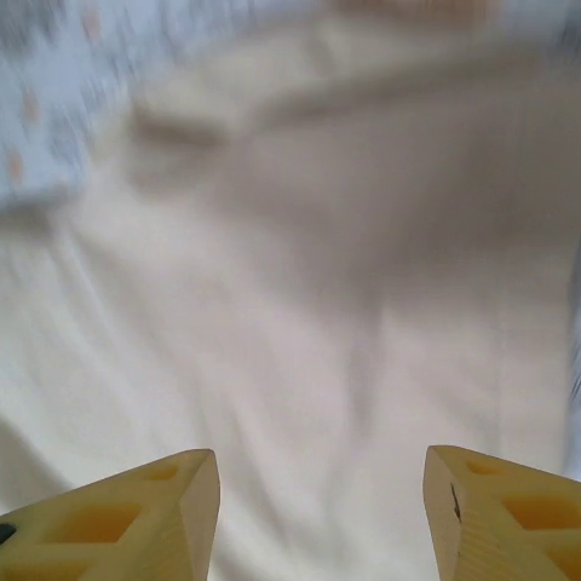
Along the approach direction, how far must the gripper still advance to reach the fabric at (322, 496)?
1. 7.6cm
2. 12.2cm

1.

Vertical misalignment, gripper frame, to the fabric at (322, 496): how much and which way?
1. 9.4cm down
2. 9.4cm up

1.

